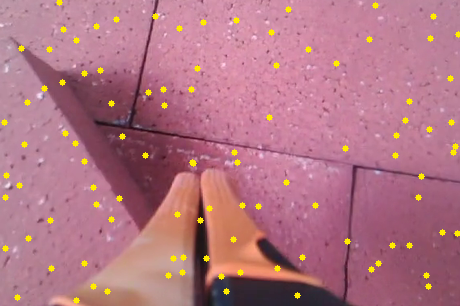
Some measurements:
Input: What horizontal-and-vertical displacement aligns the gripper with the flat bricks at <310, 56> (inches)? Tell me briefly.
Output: It needs 2.2 inches to the right and 0.8 inches up.
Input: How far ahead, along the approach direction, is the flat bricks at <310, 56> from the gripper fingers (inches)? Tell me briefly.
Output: The flat bricks at <310, 56>: 3.8 inches.
